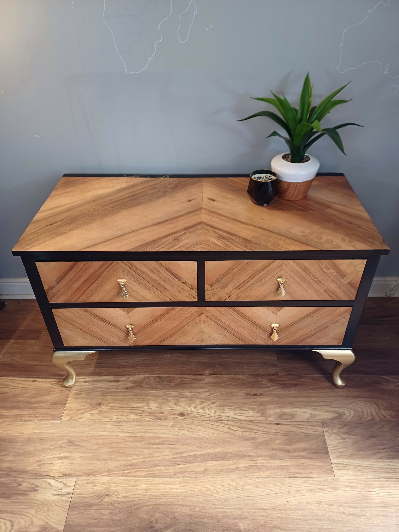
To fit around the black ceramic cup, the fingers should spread 8 centimeters.
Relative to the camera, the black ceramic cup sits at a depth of 141 centimeters.
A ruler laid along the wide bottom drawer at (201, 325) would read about 83 centimeters.
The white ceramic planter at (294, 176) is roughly 14 centimeters across.
